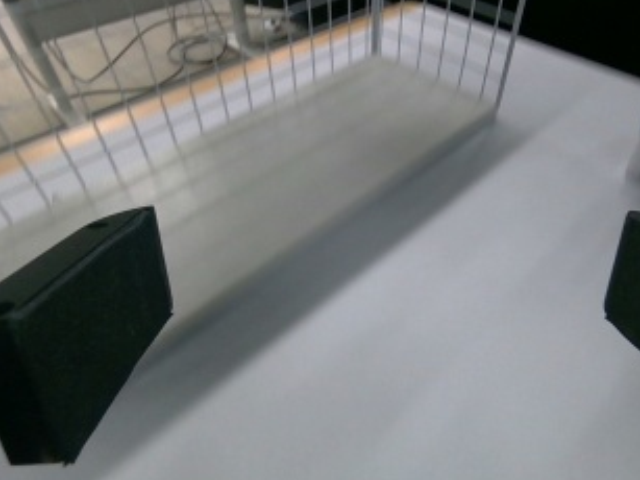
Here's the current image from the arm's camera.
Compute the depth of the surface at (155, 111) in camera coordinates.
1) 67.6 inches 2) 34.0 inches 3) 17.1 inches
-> 3
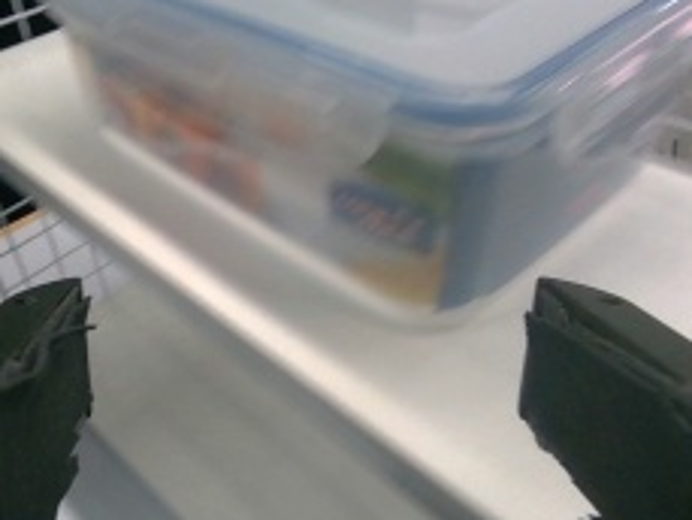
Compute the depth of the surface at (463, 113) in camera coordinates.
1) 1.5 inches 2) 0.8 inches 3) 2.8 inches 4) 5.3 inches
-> 4
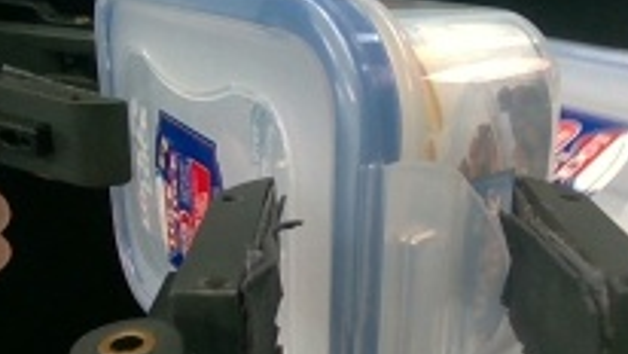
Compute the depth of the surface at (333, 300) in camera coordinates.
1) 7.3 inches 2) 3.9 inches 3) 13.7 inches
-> 2
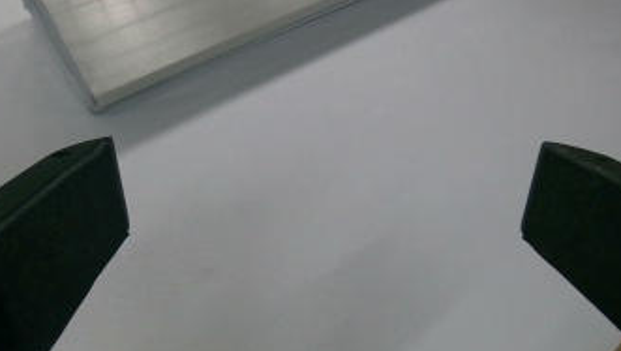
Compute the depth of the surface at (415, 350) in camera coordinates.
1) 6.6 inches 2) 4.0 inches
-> 1
